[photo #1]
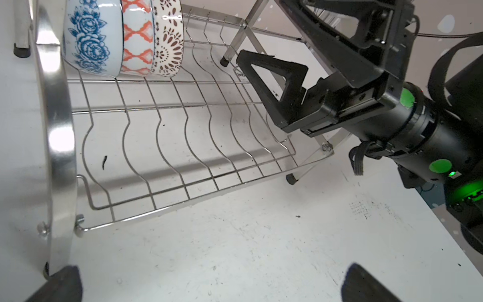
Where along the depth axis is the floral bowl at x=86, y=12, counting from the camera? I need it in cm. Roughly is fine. Around 19 centimetres
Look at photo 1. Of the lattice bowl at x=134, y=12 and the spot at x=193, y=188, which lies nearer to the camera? The lattice bowl at x=134, y=12
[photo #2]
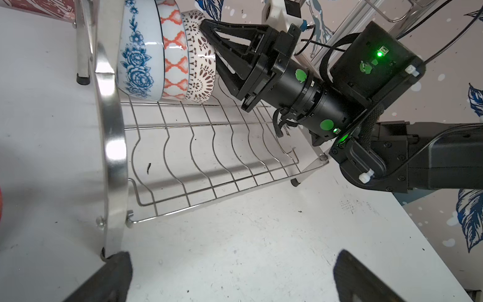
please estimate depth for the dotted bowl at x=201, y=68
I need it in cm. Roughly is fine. Around 24 centimetres
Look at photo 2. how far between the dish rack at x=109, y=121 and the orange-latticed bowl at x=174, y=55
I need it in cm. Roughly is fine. Around 13 centimetres
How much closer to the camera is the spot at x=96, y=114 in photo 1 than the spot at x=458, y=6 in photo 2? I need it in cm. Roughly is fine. 22 centimetres
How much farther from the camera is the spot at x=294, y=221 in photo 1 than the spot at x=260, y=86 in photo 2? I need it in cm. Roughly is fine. 15 centimetres
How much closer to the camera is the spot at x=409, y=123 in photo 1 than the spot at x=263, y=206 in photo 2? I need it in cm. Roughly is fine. 11 centimetres
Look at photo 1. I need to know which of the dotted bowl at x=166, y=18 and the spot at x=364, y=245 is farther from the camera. The spot at x=364, y=245
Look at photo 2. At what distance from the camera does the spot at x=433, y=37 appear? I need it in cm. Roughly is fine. Around 55 centimetres
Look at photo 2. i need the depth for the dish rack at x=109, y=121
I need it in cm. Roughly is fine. Around 12 centimetres
